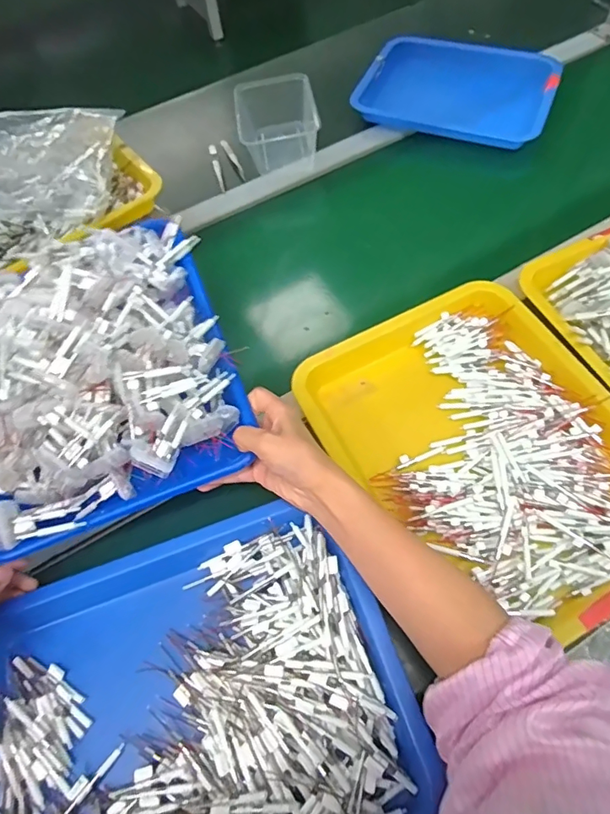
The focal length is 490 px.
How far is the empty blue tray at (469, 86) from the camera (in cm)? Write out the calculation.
Opposite edges: (364, 75), (551, 106)
True size ≈ 29.6 cm
Size in pixels = √((551 - 364)² + (106 - 75)²) = 190 px
Depth = focal length · true size / size in pixels = 490 · 29.6 / 190 = 76.3 cm
